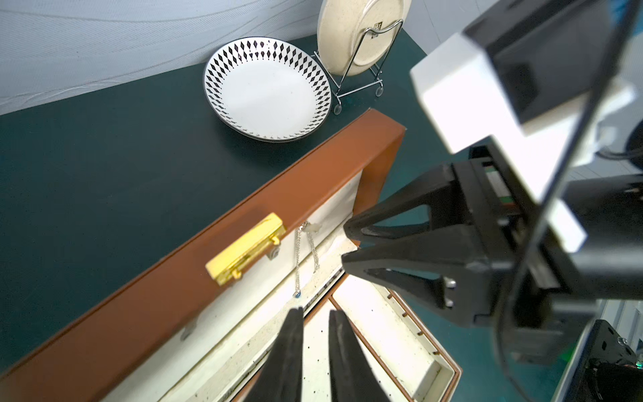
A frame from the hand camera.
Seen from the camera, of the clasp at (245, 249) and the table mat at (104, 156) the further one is the table mat.
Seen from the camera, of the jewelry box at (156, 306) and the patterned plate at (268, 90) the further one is the patterned plate.
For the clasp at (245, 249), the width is 1.1 cm.
